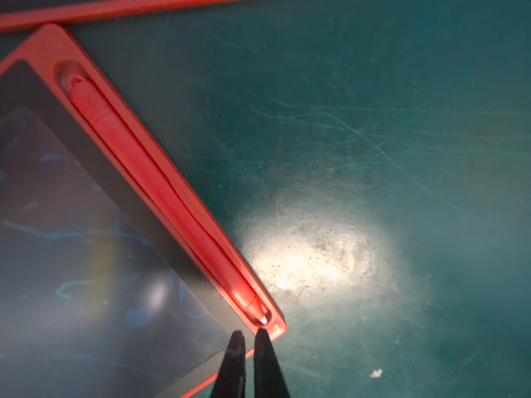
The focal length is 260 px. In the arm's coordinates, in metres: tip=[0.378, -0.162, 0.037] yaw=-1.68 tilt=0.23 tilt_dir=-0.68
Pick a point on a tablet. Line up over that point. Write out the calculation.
Tablet: at (5, 227)
Spot straight below the gripper: (244, 299)
Gap right in the picture ~ -0.087 m
Gap up in the picture ~ 0.038 m
Picture right, in the arm's axes = (cos(yaw), sin(yaw)) = (cos(-1.68), sin(-1.68)) = (-0.109, -0.994)
Picture up, in the arm's axes = (-sin(yaw), cos(yaw)) = (0.994, -0.109)
Move = gap right * picture right + gap up * picture up = -0.087 * (-0.109, -0.994) + 0.038 * (0.994, -0.109) = (0.047, 0.082) m
New position = tip + move = (0.378, -0.162) + (0.047, 0.082) = (0.425, -0.080) m
Distance to move = sqrt(0.047**2 + 0.082**2) = 0.095 m
Already lined up (within 0.02 m)? 0.095 >= 0.02, so no
